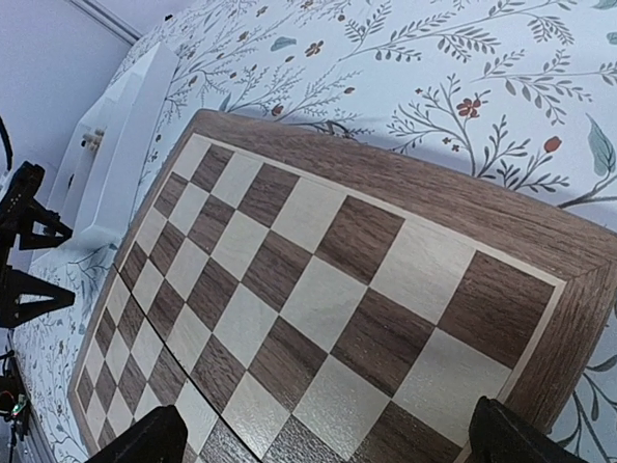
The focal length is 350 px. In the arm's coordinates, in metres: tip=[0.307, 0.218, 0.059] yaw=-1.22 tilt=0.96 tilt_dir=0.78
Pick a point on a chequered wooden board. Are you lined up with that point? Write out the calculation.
Chequered wooden board: at (325, 332)
Going straight down, the gripper lands at: (366, 419)
Error right in the image: about -0.015 m
Error up in the image: about 0.034 m
Image right, in the arm's axes = (cos(yaw), sin(yaw)) = (cos(-1.22), sin(-1.22)) = (0.344, -0.939)
Image up, in the arm's axes = (-sin(yaw), cos(yaw)) = (0.939, 0.344)
Move = error right * image right + error up * image up = -0.015 * (0.344, -0.939) + 0.034 * (0.939, 0.344) = (0.027, 0.026) m
Target = tip + move = (0.307, 0.218) + (0.027, 0.026) = (0.334, 0.244) m
Distance to move = sqrt(0.027^2 + 0.026^2) = 0.037 m
Lined up (within 0.02 m)? 0.037 >= 0.02, so no
